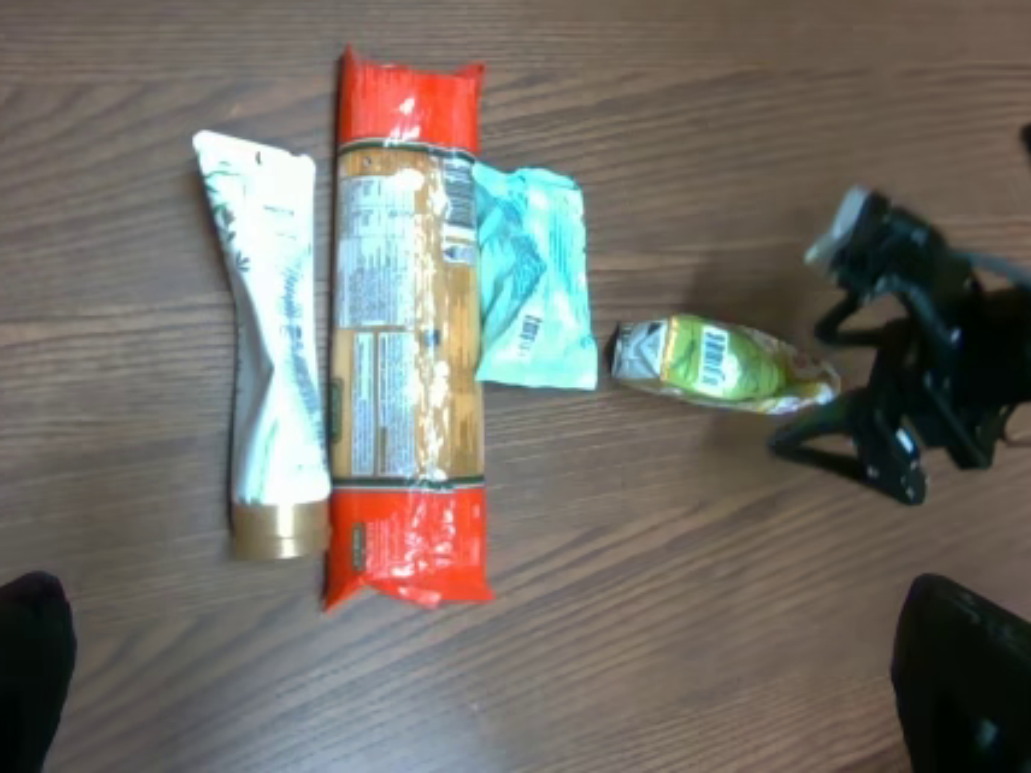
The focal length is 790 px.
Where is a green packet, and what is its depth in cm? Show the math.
Pixel: (704, 362)
Endpoints: (718, 406), (736, 326)
Span in pixels = sqrt((736 - 718)**2 + (406 - 326)**2) = 82 px
Real span ~ 4.8 cm
Distance from the camera = focal length * real span / span in pixels = 790 * 4.8 / 82 = 46.2 cm
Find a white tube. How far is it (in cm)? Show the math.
Pixel: (261, 181)
Endpoints: (252, 142), (294, 554)
Span in pixels = sqrt((294 - 252)**2 + (554 - 142)**2) = 414 px
Real span ~ 21.0 cm
Distance from the camera = focal length * real span / span in pixels = 790 * 21.0 / 414 = 40.1 cm
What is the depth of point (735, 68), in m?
0.543
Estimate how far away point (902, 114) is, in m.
0.585
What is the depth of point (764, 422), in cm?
51.3
